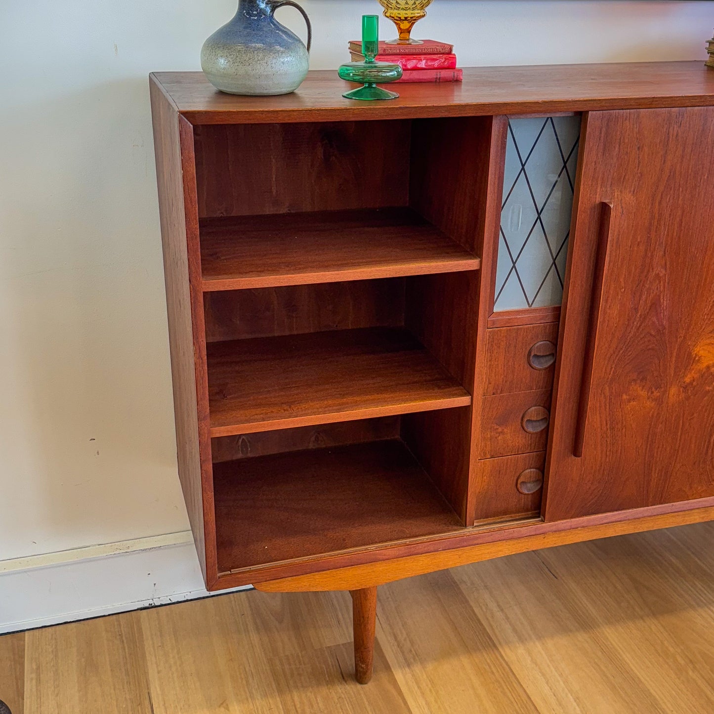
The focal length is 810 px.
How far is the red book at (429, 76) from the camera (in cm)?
118.0
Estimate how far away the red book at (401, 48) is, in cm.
118.8
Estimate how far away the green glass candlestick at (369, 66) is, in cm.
103.1
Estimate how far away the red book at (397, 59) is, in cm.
118.1
